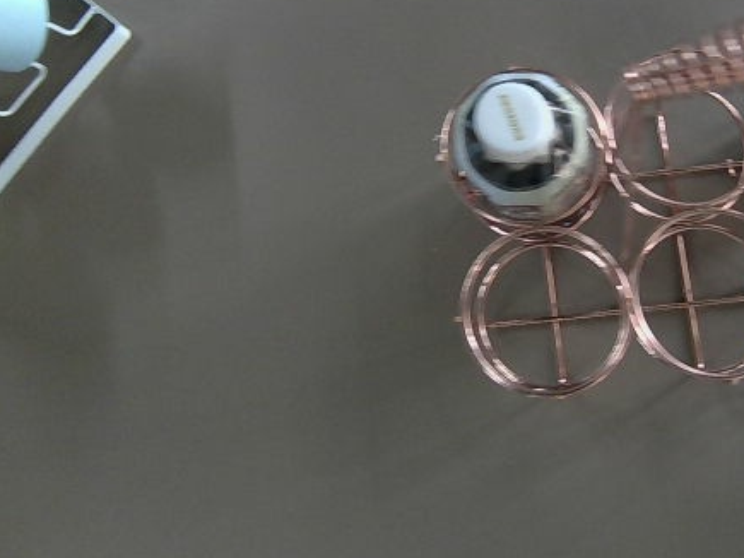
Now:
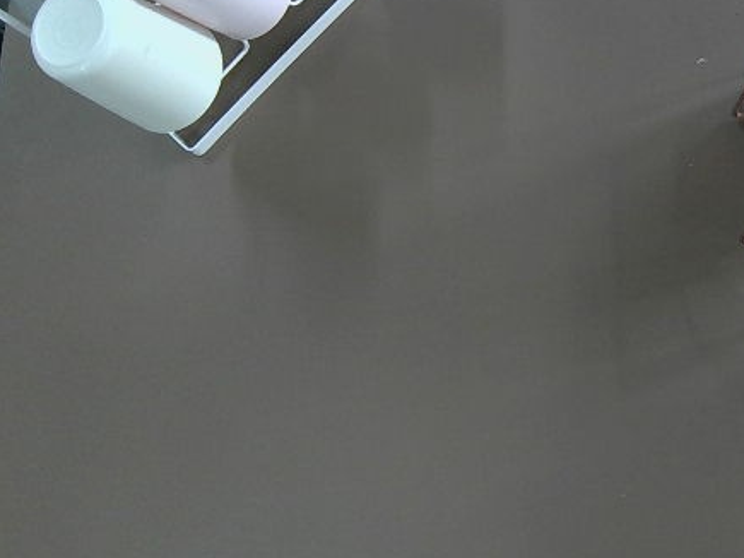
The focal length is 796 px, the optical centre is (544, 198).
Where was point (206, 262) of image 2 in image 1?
out of view
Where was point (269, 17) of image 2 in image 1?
out of view
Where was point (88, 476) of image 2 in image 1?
out of view
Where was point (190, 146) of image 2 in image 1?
out of view
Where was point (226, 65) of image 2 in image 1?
out of view
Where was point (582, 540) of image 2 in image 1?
out of view
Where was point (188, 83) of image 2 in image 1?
out of view
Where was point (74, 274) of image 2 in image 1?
out of view
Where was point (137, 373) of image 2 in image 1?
out of view
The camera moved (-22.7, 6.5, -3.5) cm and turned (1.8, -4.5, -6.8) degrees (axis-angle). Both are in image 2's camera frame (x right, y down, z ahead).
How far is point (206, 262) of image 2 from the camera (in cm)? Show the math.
Match in image 1: out of view, so can't triangulate
Estimated depth: about 56.5 cm
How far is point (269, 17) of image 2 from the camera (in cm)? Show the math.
Match in image 1: out of view, so can't triangulate
Estimated depth: about 50.0 cm
